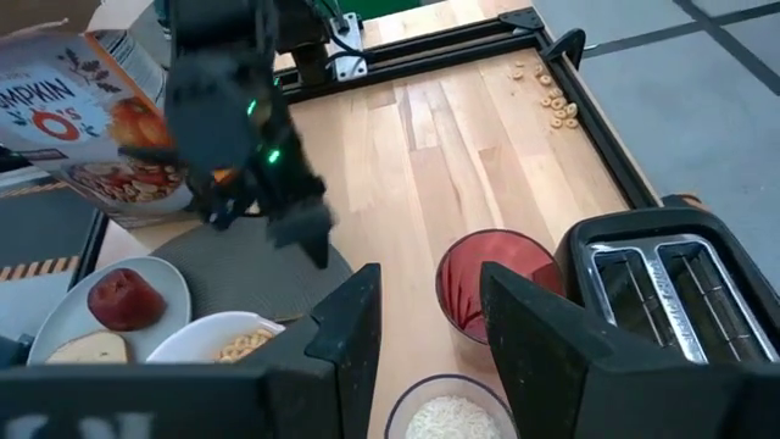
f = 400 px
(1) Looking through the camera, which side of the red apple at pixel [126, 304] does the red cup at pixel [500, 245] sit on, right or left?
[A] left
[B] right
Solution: [B] right
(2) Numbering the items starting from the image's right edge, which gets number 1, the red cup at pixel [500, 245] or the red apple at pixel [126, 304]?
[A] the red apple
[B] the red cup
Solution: [B] the red cup
